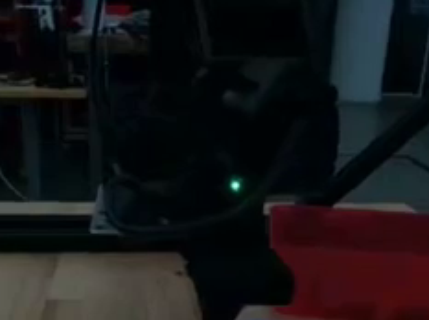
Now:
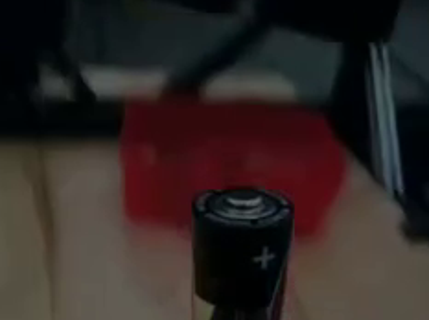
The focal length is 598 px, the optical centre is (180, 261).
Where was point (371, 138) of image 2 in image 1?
out of view
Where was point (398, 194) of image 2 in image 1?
out of view
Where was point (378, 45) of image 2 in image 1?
out of view
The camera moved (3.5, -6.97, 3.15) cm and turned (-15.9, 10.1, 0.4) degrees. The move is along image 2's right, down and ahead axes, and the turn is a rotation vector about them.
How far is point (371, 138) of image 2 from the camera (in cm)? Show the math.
In image 1: out of view, so can't triangulate
Depth by eye ≈ 62.1 cm
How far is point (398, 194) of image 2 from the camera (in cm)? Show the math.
In image 1: out of view, so can't triangulate
Depth by eye ≈ 59.2 cm
